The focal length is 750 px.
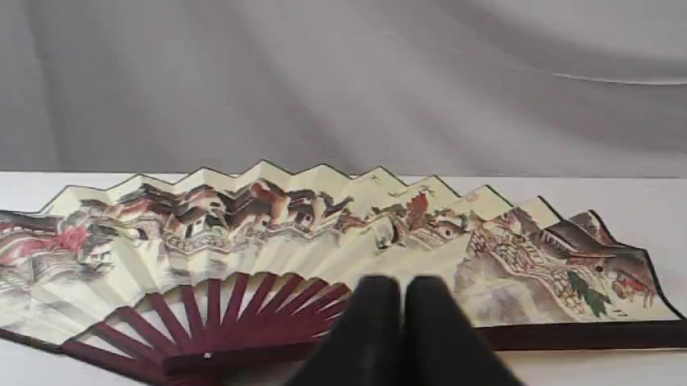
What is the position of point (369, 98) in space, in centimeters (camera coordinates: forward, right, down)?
(148.6, 5.2, -19.2)

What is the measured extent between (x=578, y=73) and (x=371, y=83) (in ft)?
1.367

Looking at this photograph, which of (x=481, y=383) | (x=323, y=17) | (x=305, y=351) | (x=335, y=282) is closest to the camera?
(x=481, y=383)

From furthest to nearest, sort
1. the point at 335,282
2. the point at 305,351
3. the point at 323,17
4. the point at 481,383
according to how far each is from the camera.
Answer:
the point at 323,17
the point at 335,282
the point at 305,351
the point at 481,383

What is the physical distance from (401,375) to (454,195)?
55.6 cm

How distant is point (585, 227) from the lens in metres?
0.554

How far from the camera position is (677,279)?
52.6cm

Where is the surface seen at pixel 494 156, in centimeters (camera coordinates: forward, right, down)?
(152.4, 31.4, -7.6)

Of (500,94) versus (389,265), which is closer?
(389,265)

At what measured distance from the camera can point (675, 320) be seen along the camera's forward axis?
48.1 cm

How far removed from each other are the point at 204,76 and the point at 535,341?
1.140 m

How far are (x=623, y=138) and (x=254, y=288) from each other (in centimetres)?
118.3

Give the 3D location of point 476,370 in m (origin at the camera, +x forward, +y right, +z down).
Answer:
(0.084, 0.015, 0.020)

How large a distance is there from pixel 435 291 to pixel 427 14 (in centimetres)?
135.7

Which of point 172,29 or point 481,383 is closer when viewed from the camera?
point 481,383

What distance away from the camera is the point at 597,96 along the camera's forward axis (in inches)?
57.44

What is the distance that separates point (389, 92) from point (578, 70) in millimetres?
379

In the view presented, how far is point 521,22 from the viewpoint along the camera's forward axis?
140.3 cm

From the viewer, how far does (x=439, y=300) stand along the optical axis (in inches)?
4.12

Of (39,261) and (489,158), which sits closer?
(39,261)

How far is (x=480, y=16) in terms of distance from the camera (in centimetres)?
140.4

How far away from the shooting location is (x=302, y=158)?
154.5 centimetres

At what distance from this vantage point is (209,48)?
1452 mm
